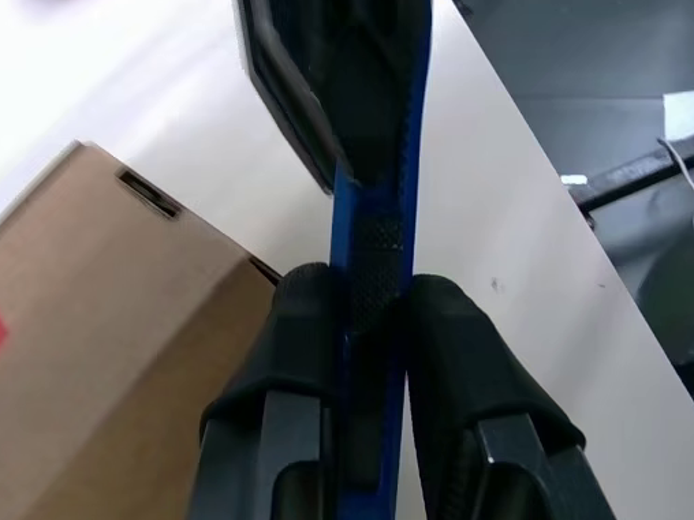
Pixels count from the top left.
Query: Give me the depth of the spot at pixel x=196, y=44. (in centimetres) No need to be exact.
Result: 31 centimetres
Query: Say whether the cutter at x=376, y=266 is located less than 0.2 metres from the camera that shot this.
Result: Yes
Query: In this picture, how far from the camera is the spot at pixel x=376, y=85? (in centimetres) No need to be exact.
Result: 9 centimetres
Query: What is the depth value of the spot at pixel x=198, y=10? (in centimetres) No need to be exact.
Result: 34 centimetres
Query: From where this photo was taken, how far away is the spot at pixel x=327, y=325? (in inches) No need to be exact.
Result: 3 inches
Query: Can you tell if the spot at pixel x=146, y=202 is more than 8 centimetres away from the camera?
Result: Yes
